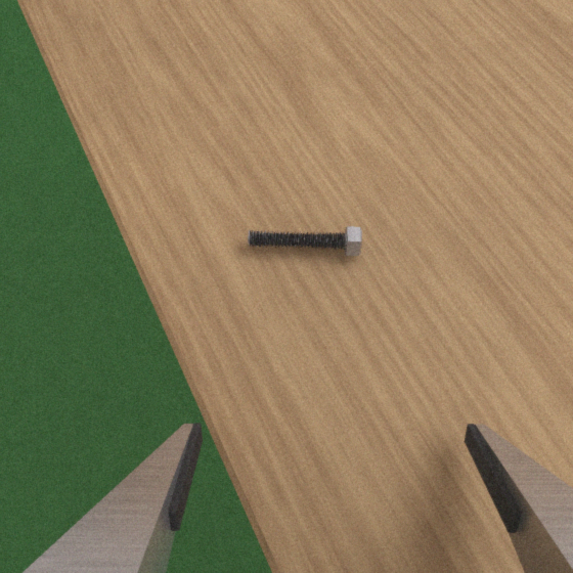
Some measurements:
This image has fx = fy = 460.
<question>distance from camera to the bolt at <320, 240>?</question>
<answer>151 millimeters.</answer>
<question>Report the depth value at pixel <337, 191>.</question>
<answer>167 millimeters.</answer>
<question>How much is the distance from pixel <504, 279> to the bolt at <320, 240>?</question>
<answer>62 millimeters.</answer>
<question>Identify the one closer to the camera: pixel <24, 449> or pixel <504, 279>.</question>
<answer>Pixel <504, 279>.</answer>
<question>Compute the depth of pixel <293, 25> in camera coordinates.</question>
<answer>204 millimeters.</answer>
<question>Can you tell how far pixel <9, 529> is from the camera?</question>
<answer>861 millimeters.</answer>
<question>Pixel <124, 125> is less than 400 millimeters from camera, true?</question>
<answer>Yes.</answer>
